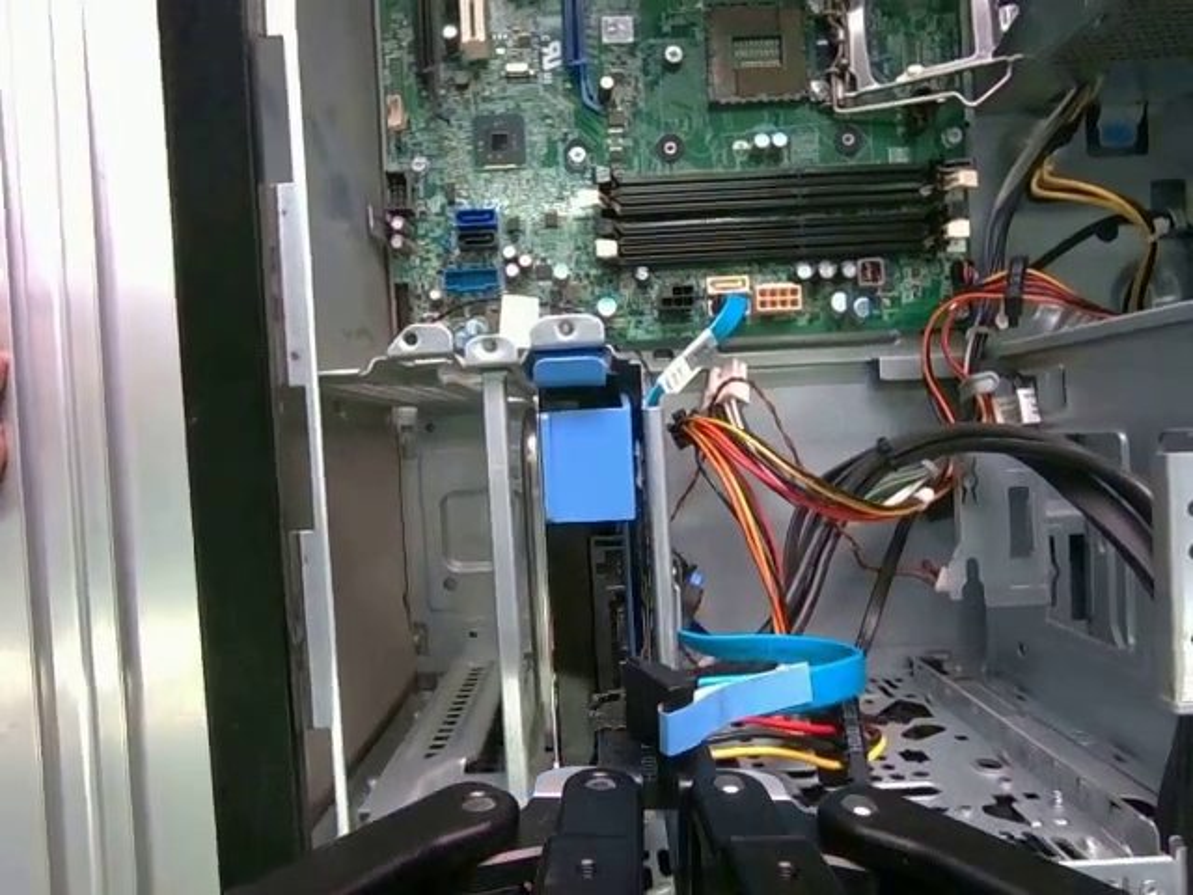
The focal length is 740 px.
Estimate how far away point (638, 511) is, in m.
0.181
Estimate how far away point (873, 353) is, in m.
0.327
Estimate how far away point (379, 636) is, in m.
0.278
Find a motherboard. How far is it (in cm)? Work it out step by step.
Position in the image: (630, 163)
Opposite edges: (386, 174), (957, 174)
Apparent size = 957 - 386 = 571 px
Actual size: about 23.6 cm
Depth = focal length * actual size / apparent size = 740 * 23.6 / 571 = 30.6 cm
